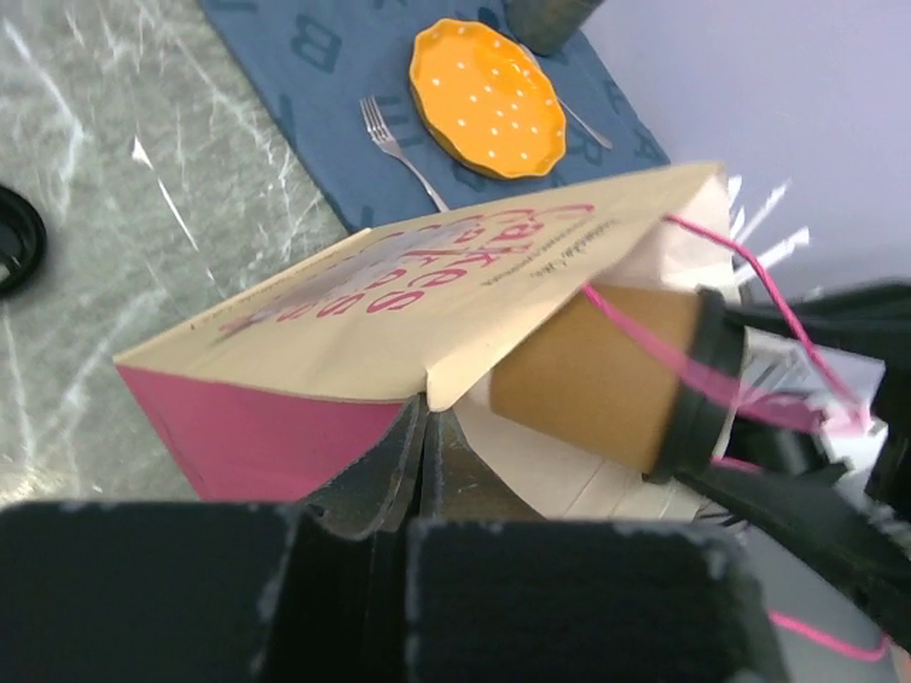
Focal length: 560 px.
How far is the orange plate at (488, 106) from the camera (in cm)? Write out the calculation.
True size ≈ 19.4 cm
Edges: (421, 32), (549, 170)
Size in the image = √((549 − 421)² + (170 − 32)²) = 188 px
Distance = focal length × true size ÷ size in the image = 560 × 19.4 ÷ 188 = 57.8 cm
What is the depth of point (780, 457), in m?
0.48
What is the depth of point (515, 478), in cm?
29.2
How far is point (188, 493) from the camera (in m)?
0.36
